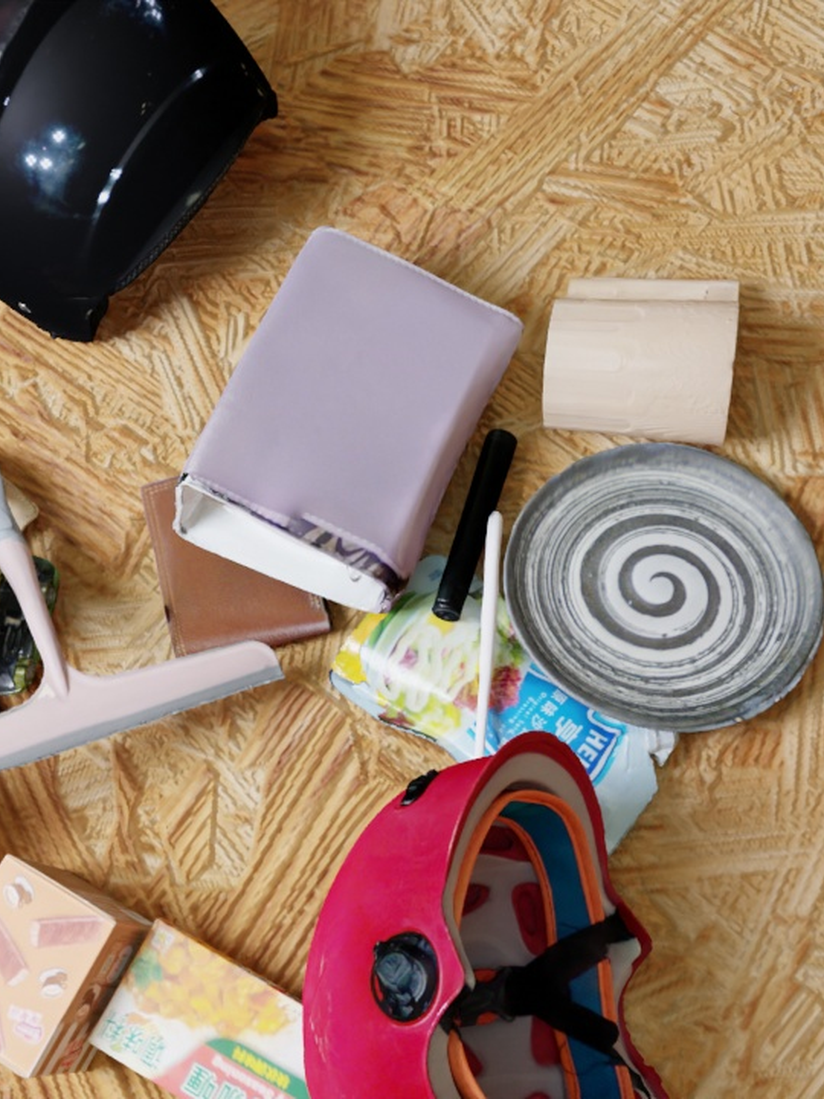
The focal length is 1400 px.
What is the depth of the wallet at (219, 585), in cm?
87.6
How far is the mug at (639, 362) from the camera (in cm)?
83.6
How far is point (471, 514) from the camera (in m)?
0.823
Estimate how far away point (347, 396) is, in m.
0.786
